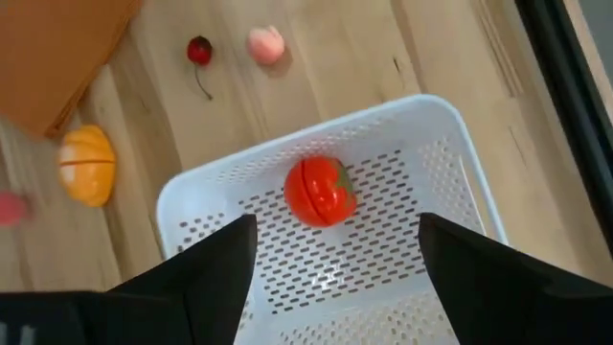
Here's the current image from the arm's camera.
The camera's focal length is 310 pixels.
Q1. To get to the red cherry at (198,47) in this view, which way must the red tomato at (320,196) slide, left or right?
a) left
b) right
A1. a

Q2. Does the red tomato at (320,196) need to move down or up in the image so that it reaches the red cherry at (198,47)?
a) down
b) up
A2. b

